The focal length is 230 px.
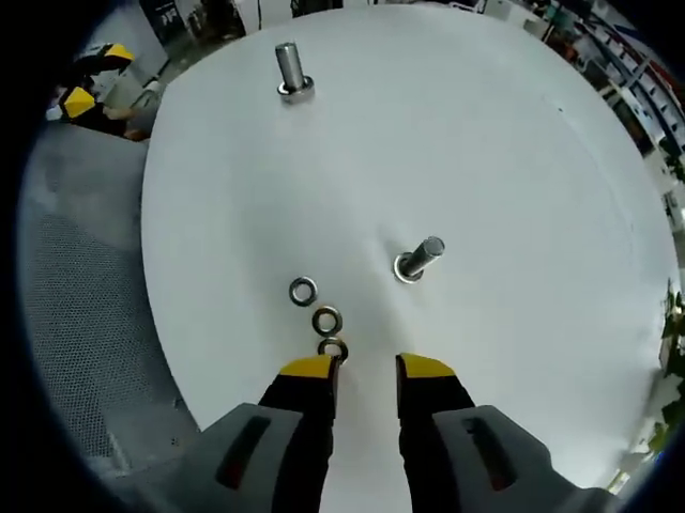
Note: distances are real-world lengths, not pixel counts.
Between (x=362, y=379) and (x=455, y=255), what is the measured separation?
10.3cm

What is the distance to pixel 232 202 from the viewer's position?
0.525 feet

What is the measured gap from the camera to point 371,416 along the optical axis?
12.3 centimetres

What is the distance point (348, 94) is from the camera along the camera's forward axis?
184mm

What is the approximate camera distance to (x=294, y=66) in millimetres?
145

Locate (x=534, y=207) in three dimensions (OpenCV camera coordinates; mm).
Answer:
(157, -43, 152)

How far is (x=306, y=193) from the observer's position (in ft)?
0.521

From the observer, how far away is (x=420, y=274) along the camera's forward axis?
0.459 ft

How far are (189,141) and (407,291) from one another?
10.88 inches

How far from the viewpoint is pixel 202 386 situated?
0.128 meters

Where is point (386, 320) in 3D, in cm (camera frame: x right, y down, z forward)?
(1.8, 4.1, 13.8)

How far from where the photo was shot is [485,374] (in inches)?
4.95

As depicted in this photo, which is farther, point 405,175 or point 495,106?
point 495,106

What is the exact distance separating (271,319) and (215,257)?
67 mm

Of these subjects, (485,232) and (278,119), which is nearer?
(485,232)

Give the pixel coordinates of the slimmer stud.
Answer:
(417, 259)

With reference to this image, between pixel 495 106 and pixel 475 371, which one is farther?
pixel 495 106

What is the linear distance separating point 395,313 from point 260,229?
11.1 cm
